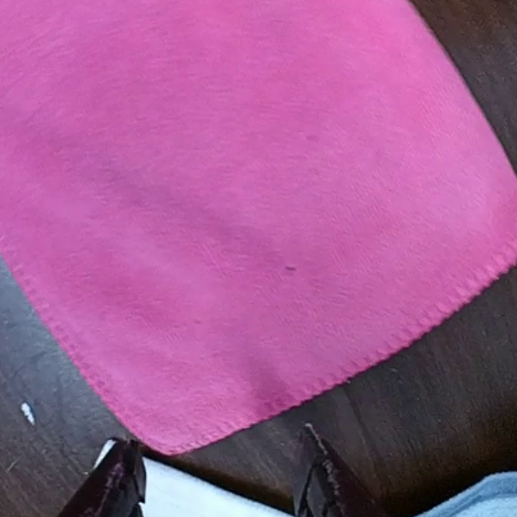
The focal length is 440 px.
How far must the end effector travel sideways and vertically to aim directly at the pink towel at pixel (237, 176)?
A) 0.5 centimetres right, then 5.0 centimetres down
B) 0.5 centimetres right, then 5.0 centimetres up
B) 0.5 centimetres right, then 5.0 centimetres up
